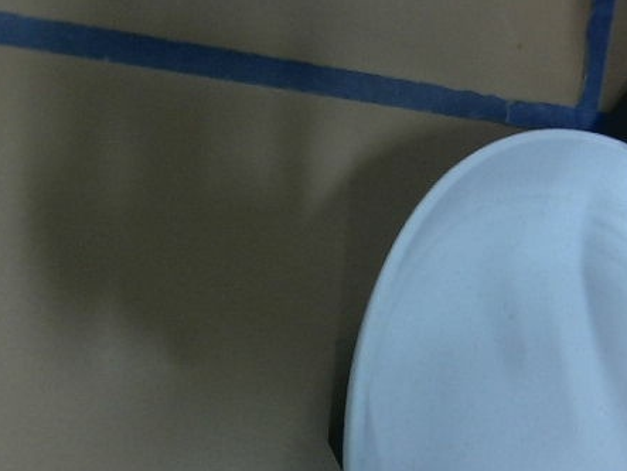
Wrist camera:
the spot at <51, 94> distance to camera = 208 mm
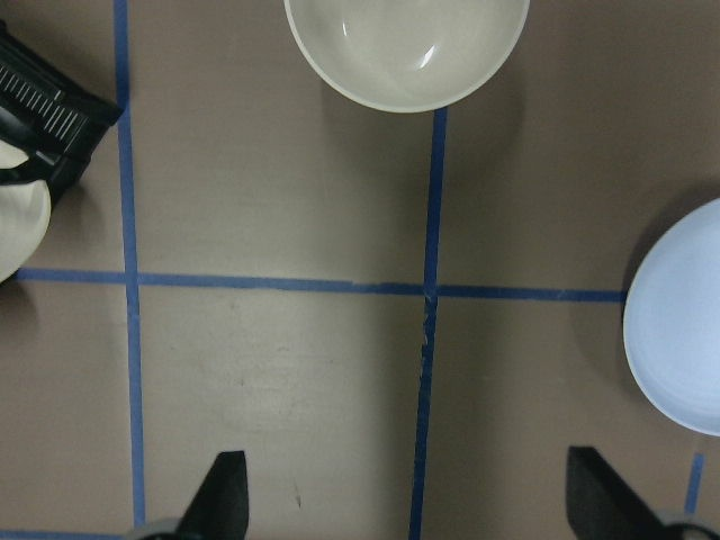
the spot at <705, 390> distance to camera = 433 mm
